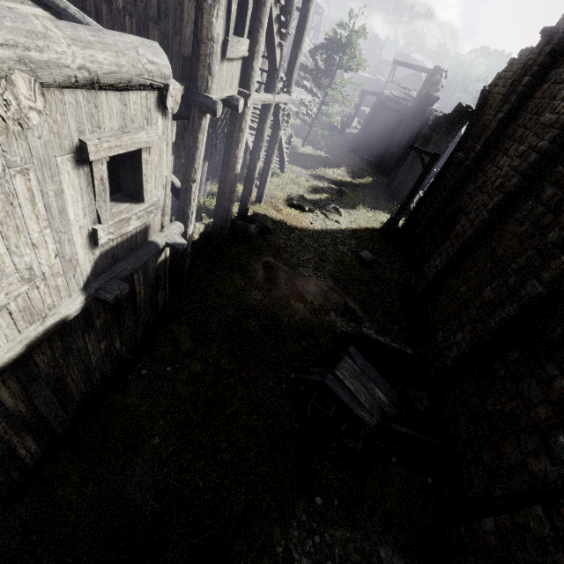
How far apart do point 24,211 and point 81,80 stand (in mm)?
1417

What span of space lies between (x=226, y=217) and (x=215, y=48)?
4.75 metres

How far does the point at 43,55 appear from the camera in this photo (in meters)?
2.38

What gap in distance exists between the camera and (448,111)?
57.9 m

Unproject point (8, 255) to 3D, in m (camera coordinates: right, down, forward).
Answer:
(-2.75, -0.27, 2.84)

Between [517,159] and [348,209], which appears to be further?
[348,209]

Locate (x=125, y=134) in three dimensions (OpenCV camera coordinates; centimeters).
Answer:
(-194, -183, 350)

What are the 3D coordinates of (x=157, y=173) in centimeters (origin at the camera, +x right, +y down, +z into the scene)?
(-204, -178, 462)

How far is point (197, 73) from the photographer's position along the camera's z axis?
5.54 metres

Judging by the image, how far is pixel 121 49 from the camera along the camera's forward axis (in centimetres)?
313

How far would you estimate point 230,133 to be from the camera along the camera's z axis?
8062mm

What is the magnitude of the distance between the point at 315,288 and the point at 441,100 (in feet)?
220

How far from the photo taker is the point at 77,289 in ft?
12.9

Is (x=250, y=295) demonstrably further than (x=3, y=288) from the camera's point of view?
Yes

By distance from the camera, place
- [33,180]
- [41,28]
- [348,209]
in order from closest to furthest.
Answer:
[41,28] < [33,180] < [348,209]

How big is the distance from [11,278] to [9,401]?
5.69 feet

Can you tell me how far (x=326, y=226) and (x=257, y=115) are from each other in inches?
243

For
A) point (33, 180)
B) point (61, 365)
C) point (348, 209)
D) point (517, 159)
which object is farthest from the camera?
point (348, 209)

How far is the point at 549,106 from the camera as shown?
9562 mm

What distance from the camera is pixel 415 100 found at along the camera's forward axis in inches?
950

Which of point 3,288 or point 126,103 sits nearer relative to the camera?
point 3,288

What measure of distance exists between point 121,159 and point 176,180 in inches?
120

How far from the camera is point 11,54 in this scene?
7.10 ft
